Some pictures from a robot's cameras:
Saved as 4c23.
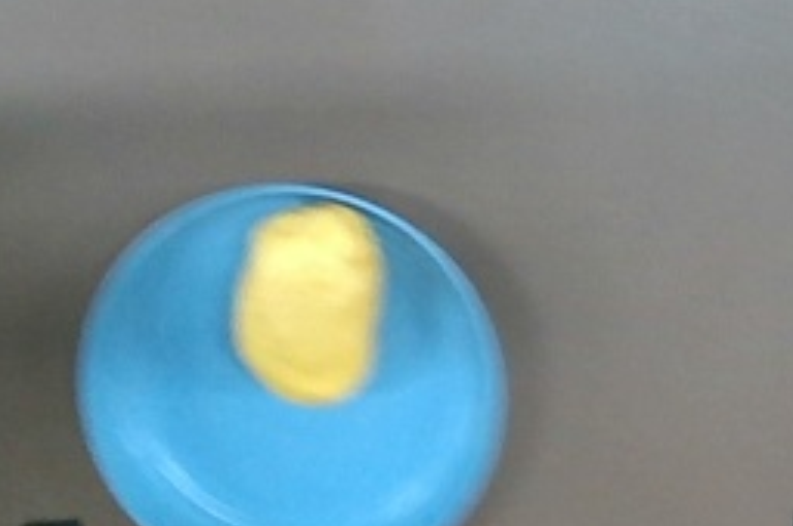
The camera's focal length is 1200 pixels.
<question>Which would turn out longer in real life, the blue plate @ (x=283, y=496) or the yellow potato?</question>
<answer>the blue plate</answer>
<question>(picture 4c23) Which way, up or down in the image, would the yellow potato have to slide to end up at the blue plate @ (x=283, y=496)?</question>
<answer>down</answer>
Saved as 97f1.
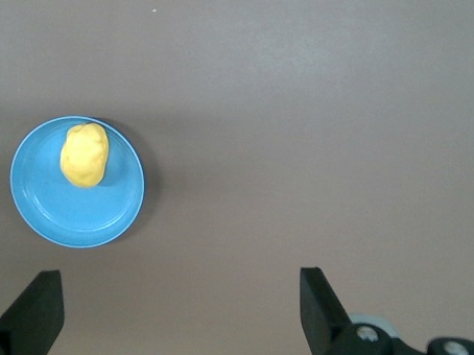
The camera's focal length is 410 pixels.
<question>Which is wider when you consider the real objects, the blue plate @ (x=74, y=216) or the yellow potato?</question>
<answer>the blue plate</answer>
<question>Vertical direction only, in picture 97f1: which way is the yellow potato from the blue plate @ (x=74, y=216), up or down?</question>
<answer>up</answer>
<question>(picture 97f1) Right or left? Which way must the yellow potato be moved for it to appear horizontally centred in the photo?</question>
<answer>right</answer>
